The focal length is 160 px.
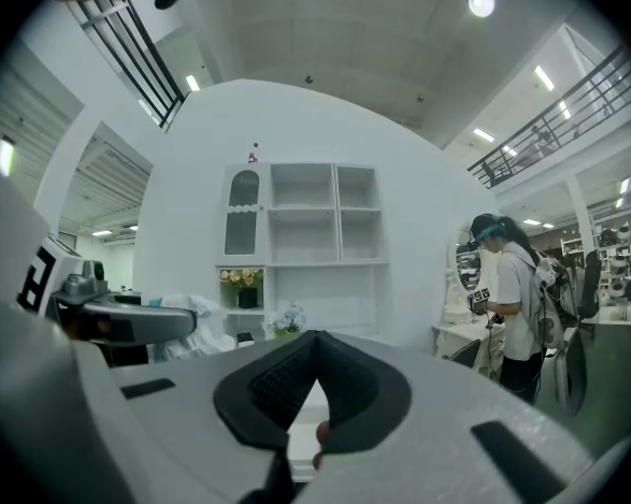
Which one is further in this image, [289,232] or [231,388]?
[289,232]

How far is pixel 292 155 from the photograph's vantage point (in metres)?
1.18

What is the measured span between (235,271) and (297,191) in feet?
2.35

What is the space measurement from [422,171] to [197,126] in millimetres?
2316

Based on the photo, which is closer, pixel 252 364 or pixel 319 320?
pixel 252 364

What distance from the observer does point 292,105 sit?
1298 millimetres

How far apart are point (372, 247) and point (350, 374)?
109.0 cm

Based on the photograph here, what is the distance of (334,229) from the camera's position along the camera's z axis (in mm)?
929

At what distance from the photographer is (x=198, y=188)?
108.2 cm

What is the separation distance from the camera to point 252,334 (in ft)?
3.07

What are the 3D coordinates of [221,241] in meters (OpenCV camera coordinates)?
(-0.527, -0.060, 0.838)

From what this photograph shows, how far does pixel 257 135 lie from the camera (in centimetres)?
119.4

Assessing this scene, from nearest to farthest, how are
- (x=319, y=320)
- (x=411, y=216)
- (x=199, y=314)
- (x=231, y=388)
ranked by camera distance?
(x=231, y=388) < (x=199, y=314) < (x=319, y=320) < (x=411, y=216)

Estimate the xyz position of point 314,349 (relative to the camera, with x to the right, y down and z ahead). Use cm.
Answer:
(-0.1, 6.3, 9.4)

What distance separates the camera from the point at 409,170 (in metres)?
1.26

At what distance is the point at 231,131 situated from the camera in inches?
46.87

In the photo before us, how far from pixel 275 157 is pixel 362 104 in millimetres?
4285

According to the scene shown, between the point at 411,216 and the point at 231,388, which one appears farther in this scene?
the point at 411,216

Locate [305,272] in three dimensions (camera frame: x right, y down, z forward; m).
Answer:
(-0.066, 0.140, 1.100)

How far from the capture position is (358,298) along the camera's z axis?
1.09 meters

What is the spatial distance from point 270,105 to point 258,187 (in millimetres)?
1179

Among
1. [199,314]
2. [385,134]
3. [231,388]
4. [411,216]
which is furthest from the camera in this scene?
[385,134]

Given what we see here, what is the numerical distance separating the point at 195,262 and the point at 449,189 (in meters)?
2.33
